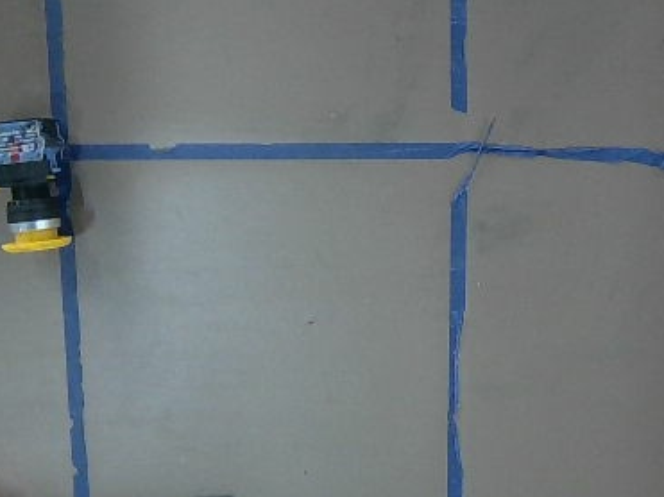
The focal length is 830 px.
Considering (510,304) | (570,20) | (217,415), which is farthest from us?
(217,415)

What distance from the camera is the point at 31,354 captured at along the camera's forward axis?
55.7 centimetres

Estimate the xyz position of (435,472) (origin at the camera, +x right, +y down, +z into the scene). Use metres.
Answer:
(0.067, 0.145, 0.540)

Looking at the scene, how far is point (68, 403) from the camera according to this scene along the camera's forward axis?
559 mm

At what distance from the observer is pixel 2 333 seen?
0.557 metres

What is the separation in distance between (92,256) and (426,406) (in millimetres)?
231

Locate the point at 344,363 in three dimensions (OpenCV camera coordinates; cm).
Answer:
(0.8, 7.3, 53.4)

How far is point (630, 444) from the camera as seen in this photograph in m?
0.523

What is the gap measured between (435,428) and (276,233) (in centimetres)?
16.1

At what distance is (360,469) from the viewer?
54.5cm

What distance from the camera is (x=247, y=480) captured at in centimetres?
55.5

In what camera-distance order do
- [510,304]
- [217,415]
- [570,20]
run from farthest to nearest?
[217,415] > [510,304] > [570,20]

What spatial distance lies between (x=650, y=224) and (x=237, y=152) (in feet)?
0.850

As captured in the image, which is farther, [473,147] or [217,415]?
[217,415]

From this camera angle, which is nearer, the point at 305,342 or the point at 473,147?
the point at 473,147

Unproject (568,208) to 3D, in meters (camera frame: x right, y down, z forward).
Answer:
(0.146, -0.025, 0.501)

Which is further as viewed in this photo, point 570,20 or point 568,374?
point 568,374

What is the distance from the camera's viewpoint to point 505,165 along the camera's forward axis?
501 mm

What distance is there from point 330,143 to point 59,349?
21.8 centimetres

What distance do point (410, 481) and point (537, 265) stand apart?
0.164m

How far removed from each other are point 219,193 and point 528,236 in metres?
0.194

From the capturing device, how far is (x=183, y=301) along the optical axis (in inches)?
21.21

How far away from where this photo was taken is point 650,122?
48.6cm
